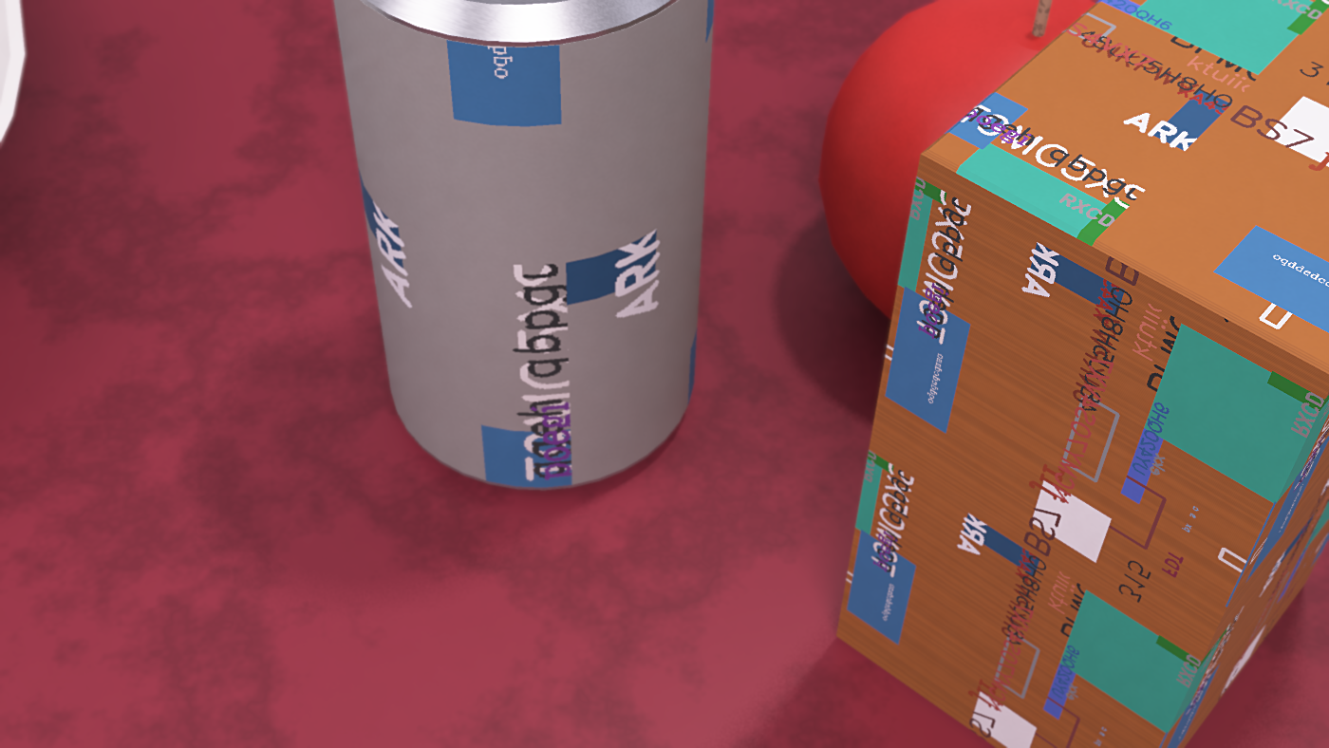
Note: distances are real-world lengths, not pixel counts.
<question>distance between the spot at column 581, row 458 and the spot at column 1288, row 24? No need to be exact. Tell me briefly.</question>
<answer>Close to 157 millimetres.</answer>
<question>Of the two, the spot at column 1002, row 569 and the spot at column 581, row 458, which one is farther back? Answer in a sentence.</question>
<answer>That's the spot at column 581, row 458.</answer>
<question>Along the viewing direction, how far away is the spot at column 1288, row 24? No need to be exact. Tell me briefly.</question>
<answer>Maybe 265 millimetres.</answer>
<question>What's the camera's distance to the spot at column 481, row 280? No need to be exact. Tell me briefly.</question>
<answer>Looks like 310 millimetres.</answer>
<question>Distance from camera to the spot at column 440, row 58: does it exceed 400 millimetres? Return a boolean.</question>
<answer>false</answer>
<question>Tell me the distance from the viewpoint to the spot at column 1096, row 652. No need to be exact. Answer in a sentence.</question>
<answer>I'd estimate 284 millimetres.</answer>
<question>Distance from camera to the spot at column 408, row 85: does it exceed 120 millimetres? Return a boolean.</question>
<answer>true</answer>
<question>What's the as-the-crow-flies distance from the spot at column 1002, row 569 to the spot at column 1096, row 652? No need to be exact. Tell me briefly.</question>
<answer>Approximately 20 millimetres.</answer>
